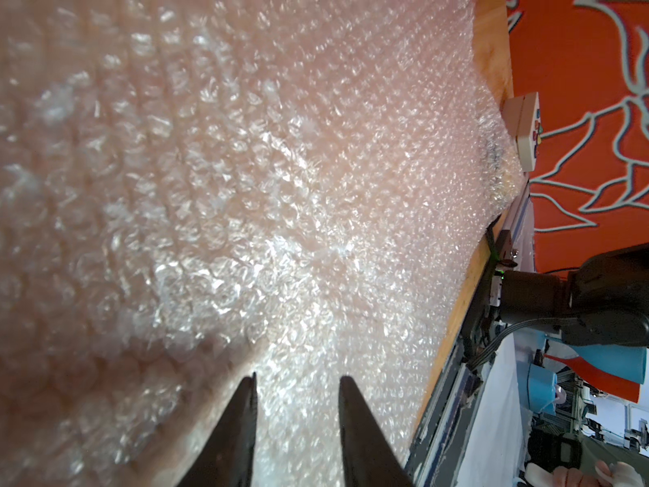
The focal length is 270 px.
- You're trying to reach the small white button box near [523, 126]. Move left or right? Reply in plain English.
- Going by the photo, right.
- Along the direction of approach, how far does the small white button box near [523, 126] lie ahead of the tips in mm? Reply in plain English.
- About 299 mm.
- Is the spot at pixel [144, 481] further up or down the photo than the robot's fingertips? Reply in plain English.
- The spot at pixel [144, 481] is further down in the photo.
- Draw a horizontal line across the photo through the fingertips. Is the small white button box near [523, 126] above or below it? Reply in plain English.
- The small white button box near [523, 126] appears above the fingertips in the photo.
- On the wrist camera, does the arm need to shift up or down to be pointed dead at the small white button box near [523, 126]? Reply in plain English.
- The answer is up.
